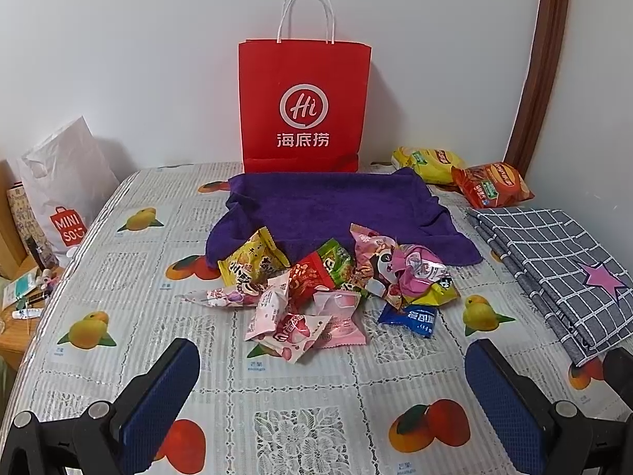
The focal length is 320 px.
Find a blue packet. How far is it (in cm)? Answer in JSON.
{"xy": [417, 317], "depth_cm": 34.0}
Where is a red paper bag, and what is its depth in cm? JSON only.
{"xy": [302, 89], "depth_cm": 49.2}
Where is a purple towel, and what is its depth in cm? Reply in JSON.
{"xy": [305, 209], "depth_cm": 52.1}
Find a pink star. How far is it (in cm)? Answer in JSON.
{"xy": [599, 277], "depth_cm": 40.1}
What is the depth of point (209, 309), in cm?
34.7
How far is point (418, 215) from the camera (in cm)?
52.0
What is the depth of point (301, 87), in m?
0.490
